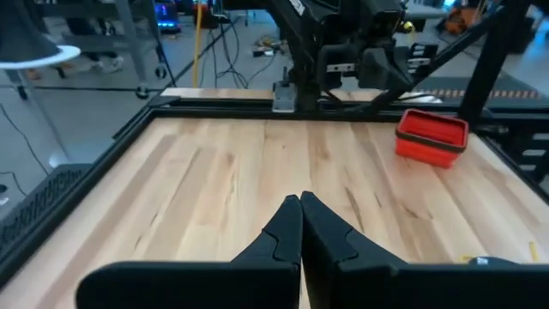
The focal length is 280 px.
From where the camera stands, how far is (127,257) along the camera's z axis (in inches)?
14.37

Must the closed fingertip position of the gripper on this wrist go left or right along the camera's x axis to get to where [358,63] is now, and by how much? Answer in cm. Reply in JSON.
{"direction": "right", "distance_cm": 11.3}

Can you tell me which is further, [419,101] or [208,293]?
[419,101]

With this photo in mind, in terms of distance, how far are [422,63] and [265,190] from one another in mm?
323

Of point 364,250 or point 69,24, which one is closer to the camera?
point 364,250

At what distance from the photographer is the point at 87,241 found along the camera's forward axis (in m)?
0.385

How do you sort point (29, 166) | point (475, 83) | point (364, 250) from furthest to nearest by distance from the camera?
point (29, 166) → point (475, 83) → point (364, 250)

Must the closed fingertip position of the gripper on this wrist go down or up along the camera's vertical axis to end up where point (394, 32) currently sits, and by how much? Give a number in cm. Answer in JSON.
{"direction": "up", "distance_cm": 20.6}

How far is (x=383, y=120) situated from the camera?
2.138 feet

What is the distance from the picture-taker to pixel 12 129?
2.059 m

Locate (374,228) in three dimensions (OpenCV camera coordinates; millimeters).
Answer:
(140, 103, 399)

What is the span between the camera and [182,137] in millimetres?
607

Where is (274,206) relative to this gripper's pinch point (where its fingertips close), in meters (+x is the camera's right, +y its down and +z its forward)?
(-0.014, 0.058, 0.327)

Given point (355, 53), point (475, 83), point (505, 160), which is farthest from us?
point (475, 83)

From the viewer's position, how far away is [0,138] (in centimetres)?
195.3

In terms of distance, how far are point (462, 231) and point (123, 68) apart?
357.8 centimetres

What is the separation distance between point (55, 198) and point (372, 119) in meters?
0.636

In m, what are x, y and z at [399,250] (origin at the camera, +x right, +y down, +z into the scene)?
(0.163, 0.124, 0.368)

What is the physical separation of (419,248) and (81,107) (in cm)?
277.6

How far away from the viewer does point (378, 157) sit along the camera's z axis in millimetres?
539

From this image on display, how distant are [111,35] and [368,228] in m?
3.065

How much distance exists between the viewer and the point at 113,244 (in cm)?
38.2

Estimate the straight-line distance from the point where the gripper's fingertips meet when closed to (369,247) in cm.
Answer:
4.7

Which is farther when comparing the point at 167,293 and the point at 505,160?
the point at 505,160

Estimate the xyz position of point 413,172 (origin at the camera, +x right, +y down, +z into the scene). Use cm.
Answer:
(24.9, 2.7, 50.3)

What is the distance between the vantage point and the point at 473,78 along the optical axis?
23.26 inches

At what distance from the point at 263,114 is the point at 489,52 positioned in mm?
480
